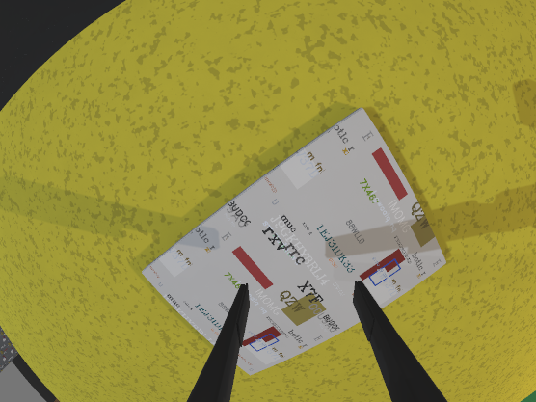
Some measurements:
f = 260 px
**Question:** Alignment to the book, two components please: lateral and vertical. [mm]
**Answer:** Right by 4 mm and up by 11 mm

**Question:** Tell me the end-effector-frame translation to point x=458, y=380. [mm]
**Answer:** Right by 261 mm, down by 240 mm and forward by 65 mm

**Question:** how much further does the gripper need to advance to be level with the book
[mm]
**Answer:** 53 mm

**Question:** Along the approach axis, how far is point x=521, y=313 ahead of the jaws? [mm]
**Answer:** 62 mm

